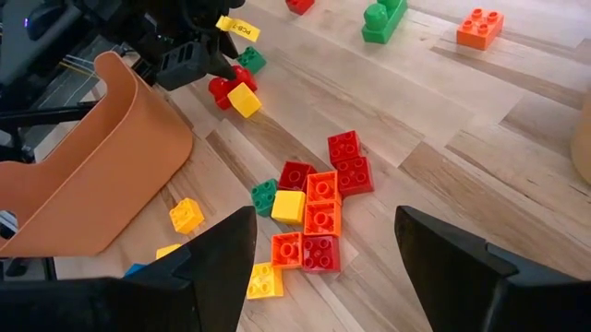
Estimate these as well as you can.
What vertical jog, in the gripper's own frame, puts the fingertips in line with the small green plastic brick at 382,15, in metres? up by 0.099
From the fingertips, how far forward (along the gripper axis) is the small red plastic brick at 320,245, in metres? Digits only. 0.143
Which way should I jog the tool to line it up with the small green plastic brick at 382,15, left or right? right
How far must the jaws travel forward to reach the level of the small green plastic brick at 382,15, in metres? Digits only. 0.296
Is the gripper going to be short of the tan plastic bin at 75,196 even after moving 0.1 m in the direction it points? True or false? True.
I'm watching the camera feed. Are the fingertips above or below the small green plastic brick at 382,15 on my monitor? Below.
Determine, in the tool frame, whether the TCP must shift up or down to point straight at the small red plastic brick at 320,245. down
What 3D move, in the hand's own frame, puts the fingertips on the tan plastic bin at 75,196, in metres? left by 0.275, down by 0.099, forward by 0.214
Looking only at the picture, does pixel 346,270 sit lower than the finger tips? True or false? True.
